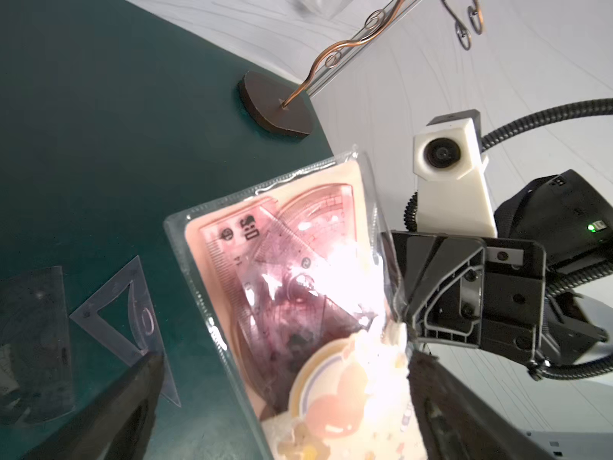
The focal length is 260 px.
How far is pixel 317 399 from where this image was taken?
0.11 metres

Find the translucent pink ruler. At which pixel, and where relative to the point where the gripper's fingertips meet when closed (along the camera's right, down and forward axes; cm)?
(223,266), offset (-2.5, -3.5, 0.1)

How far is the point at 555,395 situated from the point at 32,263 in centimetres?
88.8

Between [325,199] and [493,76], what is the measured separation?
0.65 meters

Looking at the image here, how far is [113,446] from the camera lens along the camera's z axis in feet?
0.23

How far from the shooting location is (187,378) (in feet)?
0.77

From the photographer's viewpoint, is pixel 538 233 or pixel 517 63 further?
pixel 517 63

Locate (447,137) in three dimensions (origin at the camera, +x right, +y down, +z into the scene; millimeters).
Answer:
(81, -50, 154)

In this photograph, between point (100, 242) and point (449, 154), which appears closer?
point (449, 154)

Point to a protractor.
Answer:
(320,207)

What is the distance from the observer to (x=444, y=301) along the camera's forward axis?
0.17 m

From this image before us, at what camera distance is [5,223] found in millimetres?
169

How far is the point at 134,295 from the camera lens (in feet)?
0.72

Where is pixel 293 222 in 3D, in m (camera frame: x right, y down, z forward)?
(-0.006, -0.003, 0.106)

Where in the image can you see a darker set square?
(305, 303)

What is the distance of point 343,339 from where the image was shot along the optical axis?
0.366 ft

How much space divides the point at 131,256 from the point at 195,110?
8.81 inches

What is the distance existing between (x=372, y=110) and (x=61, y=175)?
665mm

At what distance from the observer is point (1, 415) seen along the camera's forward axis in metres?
0.14

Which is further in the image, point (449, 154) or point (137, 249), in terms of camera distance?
point (137, 249)
